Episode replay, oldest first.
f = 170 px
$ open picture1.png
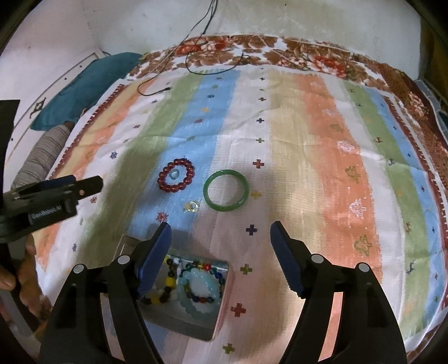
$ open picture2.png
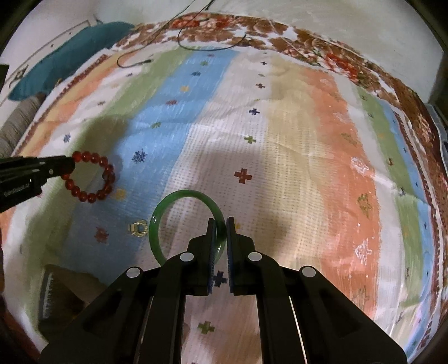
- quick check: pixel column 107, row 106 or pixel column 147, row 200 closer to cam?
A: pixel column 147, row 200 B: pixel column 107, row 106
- A
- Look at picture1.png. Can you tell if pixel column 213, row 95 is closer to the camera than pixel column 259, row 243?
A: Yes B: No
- B
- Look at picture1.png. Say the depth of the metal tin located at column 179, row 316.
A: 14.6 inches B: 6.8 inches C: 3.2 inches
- B
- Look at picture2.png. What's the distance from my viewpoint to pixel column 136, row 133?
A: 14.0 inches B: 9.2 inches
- B
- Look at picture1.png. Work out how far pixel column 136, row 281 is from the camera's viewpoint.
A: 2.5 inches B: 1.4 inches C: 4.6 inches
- A
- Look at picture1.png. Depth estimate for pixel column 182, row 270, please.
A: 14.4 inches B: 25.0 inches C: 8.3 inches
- C
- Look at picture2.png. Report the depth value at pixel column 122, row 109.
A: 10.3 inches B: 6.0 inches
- A
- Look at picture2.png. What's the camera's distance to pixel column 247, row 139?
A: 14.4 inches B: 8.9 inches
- B
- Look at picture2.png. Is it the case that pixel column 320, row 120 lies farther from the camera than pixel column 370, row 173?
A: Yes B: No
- A
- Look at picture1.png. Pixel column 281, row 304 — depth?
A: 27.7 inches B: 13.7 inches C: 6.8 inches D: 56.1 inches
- C
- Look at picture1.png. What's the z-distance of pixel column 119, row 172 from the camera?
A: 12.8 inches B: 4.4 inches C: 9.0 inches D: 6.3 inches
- A
